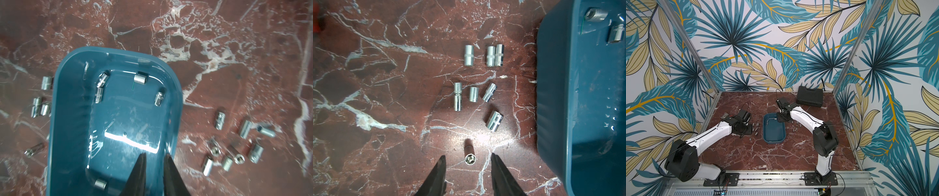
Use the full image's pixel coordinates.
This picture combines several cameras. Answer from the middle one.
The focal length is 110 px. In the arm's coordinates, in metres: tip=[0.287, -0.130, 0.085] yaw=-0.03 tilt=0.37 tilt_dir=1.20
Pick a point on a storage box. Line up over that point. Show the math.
Storage box: at (553, 102)
Where the gripper would land: (463, 127)
Error right in the picture ≈ 0.099 m
Error up in the picture ≈ 0.042 m
Picture right, in the arm's axes = (cos(yaw), sin(yaw)) = (cos(-0.03), sin(-0.03)) = (1.000, -0.030)
Picture up, in the arm's axes = (-sin(yaw), cos(yaw)) = (0.030, 1.000)
Move = error right * picture right + error up * picture up = 0.099 * (1.000, -0.030) + 0.042 * (0.030, 1.000) = (0.100, 0.039) m
Target = tip + move = (0.287, -0.130) + (0.100, 0.039) = (0.387, -0.091) m
Length of the move = sqrt(0.100^2 + 0.039^2) = 0.107 m
Lined up already (within 0.02 m)? 0.107 >= 0.02, so no
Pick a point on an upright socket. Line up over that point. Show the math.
Upright socket: at (470, 158)
Where the gripper would land: (463, 127)
Error right in the picture ≈ 0.009 m
Error up in the picture ≈ -0.036 m
Picture right, in the arm's axes = (cos(yaw), sin(yaw)) = (cos(-0.03), sin(-0.03)) = (1.000, -0.030)
Picture up, in the arm's axes = (-sin(yaw), cos(yaw)) = (0.030, 1.000)
Move = error right * picture right + error up * picture up = 0.009 * (1.000, -0.030) + (-0.036) * (0.030, 1.000) = (0.008, -0.036) m
Target = tip + move = (0.287, -0.130) + (0.008, -0.036) = (0.295, -0.166) m
Length of the move = sqrt(0.008^2 + (-0.036)^2) = 0.037 m
Lined up already (within 0.02 m)? 0.037 >= 0.02, so no
